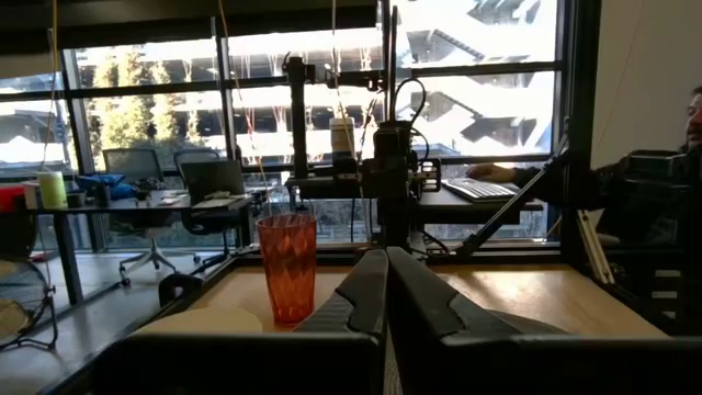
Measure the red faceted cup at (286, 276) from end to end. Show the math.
Real span: about 16.3 cm
Edge pixels: (286, 215), (286, 324)
Span in pixels = 324 - 215 = 109 px
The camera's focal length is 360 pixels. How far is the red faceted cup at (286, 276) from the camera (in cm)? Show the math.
Distance = focal length * real span / span in pixels = 360 * 16.3 / 109 = 53.8 cm
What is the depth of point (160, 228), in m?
3.096
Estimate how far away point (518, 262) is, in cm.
73.2
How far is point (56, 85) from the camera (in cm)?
326.6
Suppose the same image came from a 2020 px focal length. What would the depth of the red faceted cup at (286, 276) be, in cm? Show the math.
Distance = focal length * real span / span in pixels = 2020 * 16.3 / 109 = 302.1 cm
